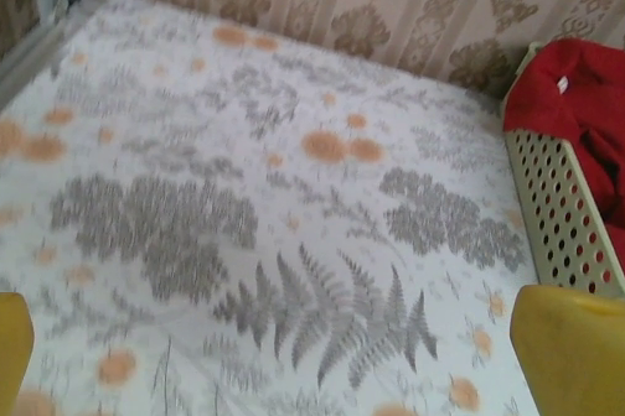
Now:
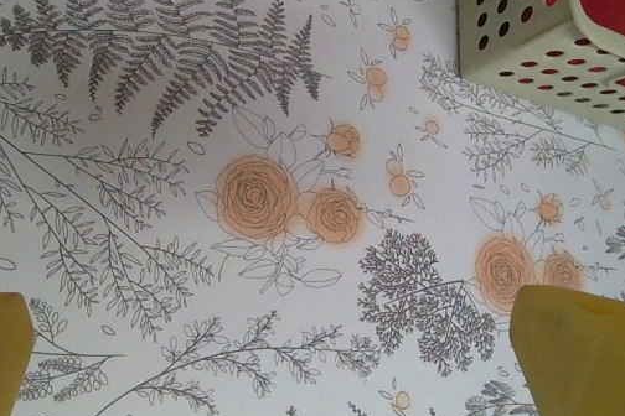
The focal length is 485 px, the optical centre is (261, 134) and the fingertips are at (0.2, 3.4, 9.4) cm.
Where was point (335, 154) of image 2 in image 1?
[459, 406]
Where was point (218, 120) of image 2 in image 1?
[364, 376]
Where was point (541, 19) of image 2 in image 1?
[603, 291]
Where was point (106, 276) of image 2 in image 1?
out of view
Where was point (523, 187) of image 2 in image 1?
out of view
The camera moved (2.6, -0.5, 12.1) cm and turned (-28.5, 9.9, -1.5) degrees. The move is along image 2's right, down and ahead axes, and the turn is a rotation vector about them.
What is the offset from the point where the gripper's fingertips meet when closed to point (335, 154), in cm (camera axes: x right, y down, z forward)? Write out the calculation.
In image 1: (459, 406)
Lens distortion: small, but the point shifts too little to triangulate reliably
Estimated depth ~ 24.7 cm
Right of the camera = (x - centre x) * depth / focal length = (335 - 261) * 24.7 / 485 = 3.8 cm
Down from the camera = (y - centre y) * depth / focal length = (154 - 134) * 24.7 / 485 = 1.0 cm
From the fingertips = (right, down, depth) - fingertips = (3.8, 1.0, 24.7) - (0.2, 3.4, 9.4) = (3.6, -2.4, 15.3) cm
Between the fingers? no
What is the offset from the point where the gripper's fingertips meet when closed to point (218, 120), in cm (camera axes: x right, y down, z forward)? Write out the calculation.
In image 1: (364, 376)
Lens distortion: small
Corrected for the turn = (364, 376) rotated by (28.5, -9.9, 1.5) degrees = (268, 116)
Shift in x = 268 - 218 = 50 px
Pixels from centre = 268 - 261 = 7 px
Depth = (focal length * move right - pixels from centre * move ahead) / shift = (485 * 2.6 - 7 * 12.1) / 50 = (1261 - 84.7) / 50 = 1176.3 / 50 = 23.5 cm
Right of the camera = (x - centre x) * depth / focal length = (218 - 261) * 23.5 / 485 = -2.1 cm
Down from the camera = (y - centre y) * depth / focal length = (120 - 134) * 23.5 / 485 = -0.7 cm
From the fingertips = (right, down, depth) - fingertips = (-2.1, -0.7, 23.5) - (0.2, 3.4, 9.4) = (-2.3, -4.1, 14.1) cm
Between the fingers? no
